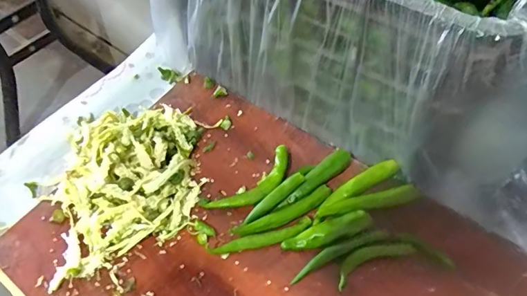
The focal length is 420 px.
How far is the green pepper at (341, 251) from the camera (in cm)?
49.1
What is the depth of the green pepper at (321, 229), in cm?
50.3
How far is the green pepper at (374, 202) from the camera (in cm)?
52.6
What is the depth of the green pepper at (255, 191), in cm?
54.9
